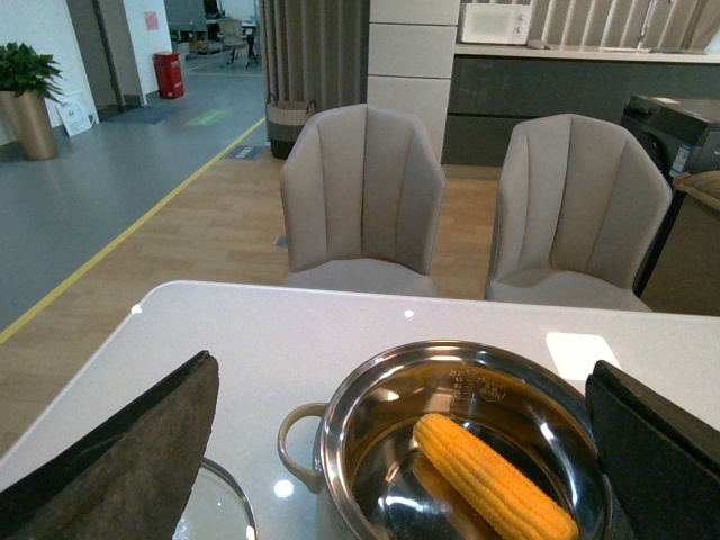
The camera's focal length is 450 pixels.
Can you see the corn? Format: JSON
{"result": true}
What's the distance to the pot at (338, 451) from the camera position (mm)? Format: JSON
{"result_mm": 355}
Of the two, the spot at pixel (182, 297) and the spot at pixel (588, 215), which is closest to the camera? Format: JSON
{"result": "spot at pixel (182, 297)"}
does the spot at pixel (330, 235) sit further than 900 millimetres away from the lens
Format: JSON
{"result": true}
